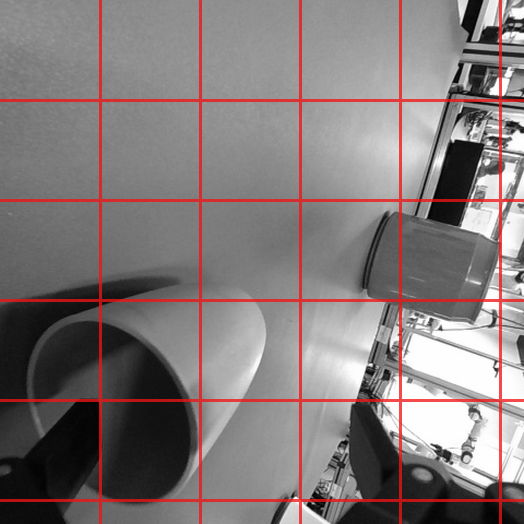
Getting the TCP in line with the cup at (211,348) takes 6 mm left and 29 mm up.
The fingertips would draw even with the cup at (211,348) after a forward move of 8 mm.
